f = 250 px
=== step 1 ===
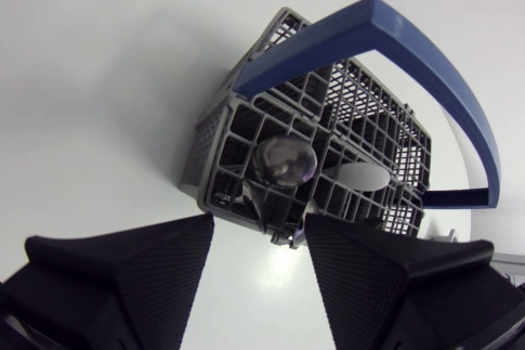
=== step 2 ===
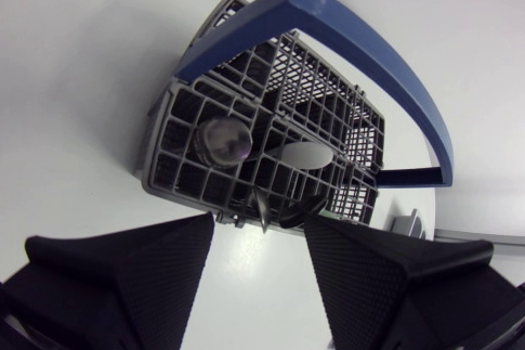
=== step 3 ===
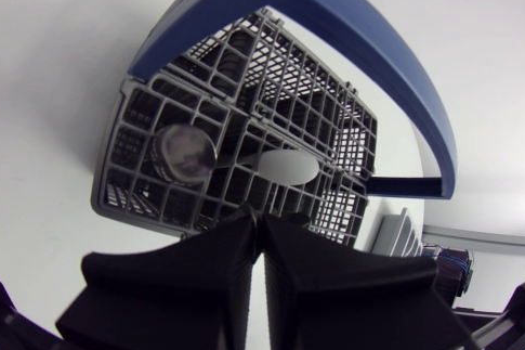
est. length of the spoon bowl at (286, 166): 3.5 cm
